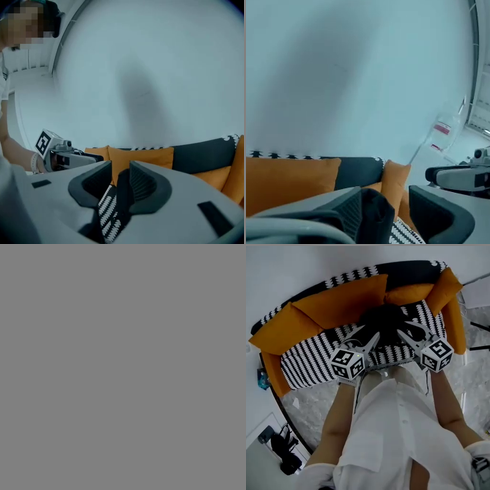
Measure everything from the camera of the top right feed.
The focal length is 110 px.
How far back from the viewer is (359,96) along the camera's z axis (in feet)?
1.58

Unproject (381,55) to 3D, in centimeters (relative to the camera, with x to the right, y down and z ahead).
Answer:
(5.1, -29.6, 45.4)

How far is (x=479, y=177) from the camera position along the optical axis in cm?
9.6

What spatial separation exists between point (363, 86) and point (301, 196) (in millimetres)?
448

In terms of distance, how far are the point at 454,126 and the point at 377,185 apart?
1019 mm

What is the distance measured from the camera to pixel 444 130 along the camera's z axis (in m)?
1.01

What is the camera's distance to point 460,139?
3.94 meters

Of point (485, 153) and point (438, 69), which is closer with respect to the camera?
point (485, 153)

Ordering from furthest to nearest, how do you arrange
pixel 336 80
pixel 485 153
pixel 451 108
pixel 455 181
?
pixel 451 108 > pixel 336 80 > pixel 485 153 > pixel 455 181

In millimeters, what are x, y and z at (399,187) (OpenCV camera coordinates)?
(179, 386, 567)

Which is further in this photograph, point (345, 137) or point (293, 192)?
point (345, 137)

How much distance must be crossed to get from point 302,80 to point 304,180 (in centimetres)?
29.9

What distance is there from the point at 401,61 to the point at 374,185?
71.2cm

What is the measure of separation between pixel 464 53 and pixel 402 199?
1784 mm

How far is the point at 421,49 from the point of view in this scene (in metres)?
0.57

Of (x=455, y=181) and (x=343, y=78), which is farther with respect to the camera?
(x=343, y=78)

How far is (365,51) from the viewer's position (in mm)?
409

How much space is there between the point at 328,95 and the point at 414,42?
0.54m

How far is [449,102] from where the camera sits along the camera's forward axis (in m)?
1.11

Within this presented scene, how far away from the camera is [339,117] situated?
0.46 metres

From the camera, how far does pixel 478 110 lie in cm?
276.3

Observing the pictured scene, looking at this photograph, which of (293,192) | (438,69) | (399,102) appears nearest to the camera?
(293,192)

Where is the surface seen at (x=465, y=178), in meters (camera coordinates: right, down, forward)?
(0.132, 0.076, 0.104)
